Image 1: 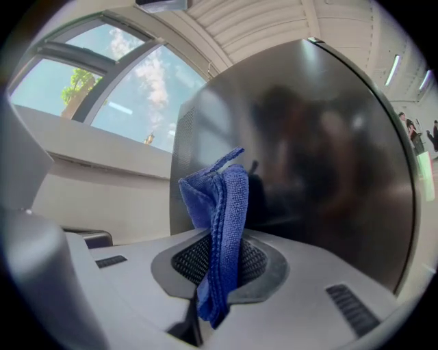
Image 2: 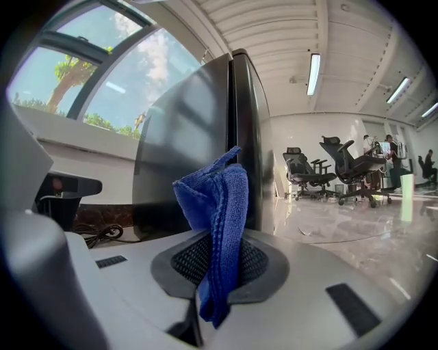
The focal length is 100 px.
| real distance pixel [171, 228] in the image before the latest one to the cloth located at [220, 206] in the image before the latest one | 0.155 m |
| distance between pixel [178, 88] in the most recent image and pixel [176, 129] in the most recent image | 0.160 m |
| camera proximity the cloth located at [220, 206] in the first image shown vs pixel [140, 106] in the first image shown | The cloth located at [220, 206] in the first image shown |
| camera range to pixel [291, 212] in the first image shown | 0.079 m |
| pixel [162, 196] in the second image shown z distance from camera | 0.162 m |
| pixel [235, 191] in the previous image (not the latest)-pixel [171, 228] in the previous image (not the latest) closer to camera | Pixel [235, 191] in the previous image (not the latest) |
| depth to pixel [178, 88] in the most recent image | 0.211 m |
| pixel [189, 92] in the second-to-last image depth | 1.125 m |
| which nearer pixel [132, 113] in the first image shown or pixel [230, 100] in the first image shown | Pixel [230, 100] in the first image shown |
